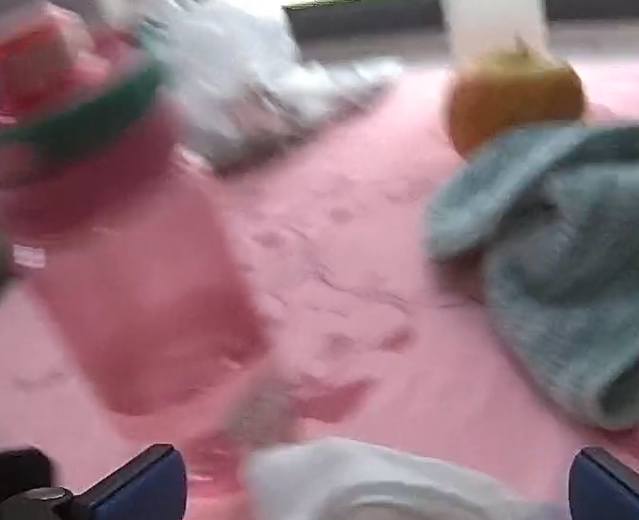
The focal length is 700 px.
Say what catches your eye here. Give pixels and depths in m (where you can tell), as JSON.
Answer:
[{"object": "teal cloth", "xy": [625, 260], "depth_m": 0.258}, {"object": "paper towel", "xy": [364, 513]}, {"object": "orange fruit", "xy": [513, 100], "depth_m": 0.362}, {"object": "bottle", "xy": [118, 250], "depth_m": 0.203}]

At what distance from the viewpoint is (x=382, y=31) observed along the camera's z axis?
637 millimetres

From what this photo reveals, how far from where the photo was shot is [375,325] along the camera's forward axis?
324 mm

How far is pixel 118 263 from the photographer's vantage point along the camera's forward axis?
8.06 inches

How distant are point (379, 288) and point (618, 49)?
13.83 inches

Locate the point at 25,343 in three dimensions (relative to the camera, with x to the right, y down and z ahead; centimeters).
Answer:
(-17.7, 4.7, 39.3)

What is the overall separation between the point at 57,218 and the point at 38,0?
1.599 ft

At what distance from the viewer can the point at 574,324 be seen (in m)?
0.26

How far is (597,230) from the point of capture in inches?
10.31

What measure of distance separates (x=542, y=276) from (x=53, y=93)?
19.4cm

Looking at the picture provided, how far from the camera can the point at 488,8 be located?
0.42 metres

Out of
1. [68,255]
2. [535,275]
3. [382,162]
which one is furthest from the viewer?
[382,162]

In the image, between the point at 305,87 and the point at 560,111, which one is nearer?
the point at 560,111

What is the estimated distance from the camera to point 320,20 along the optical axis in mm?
648

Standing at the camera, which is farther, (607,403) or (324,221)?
(324,221)

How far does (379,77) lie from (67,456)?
1.212ft

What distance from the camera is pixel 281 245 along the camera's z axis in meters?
0.41

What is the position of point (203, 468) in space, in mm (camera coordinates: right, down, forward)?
(-45, 79, 257)
